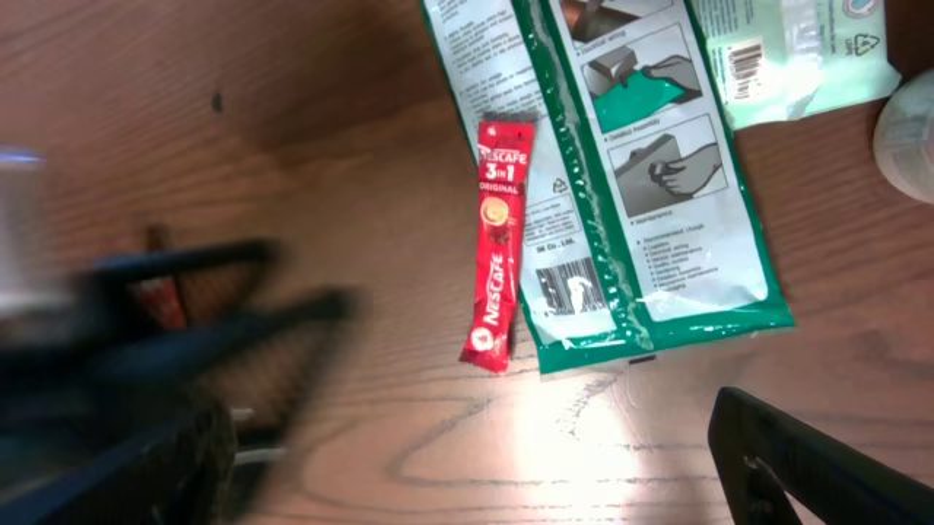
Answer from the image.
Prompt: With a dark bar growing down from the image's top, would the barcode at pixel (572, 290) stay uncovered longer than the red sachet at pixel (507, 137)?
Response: yes

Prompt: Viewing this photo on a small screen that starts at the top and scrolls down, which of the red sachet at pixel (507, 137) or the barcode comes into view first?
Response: the red sachet

